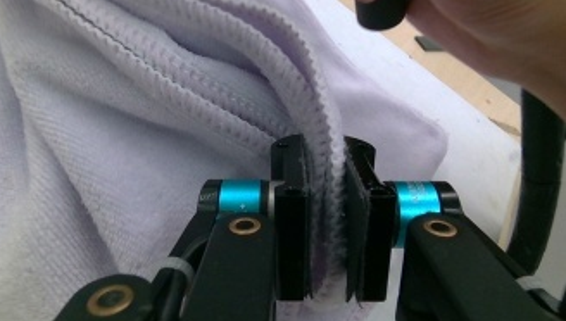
Query: Estimate, in the real 3D scene, the distance from the spot at (459, 176) to the spot at (206, 69). Answer in centimetres.
Result: 20.1 centimeters
Query: The spot at (459, 176) and the spot at (475, 97): how much farther off is the second one in centimetres?
Result: 11.0 centimeters
Query: Next: depth of the spot at (428, 123) minus depth of the spot at (206, 69). Answer in centimetres.
Result: 12.5 centimeters
Query: Find the distance between the spot at (90, 256) and the camera. Answer in centimetres.
Result: 11.7 centimeters
Query: Work out whether the spot at (18, 232) or the spot at (164, 135) is the more distant one.
Result: the spot at (164, 135)
Query: Distance of the spot at (90, 256) relative to the spot at (18, 232) in centimetres?
Result: 2.2 centimeters
Query: distance from the spot at (475, 97) to the spot at (428, 123) in centimetres?
Result: 15.2 centimeters
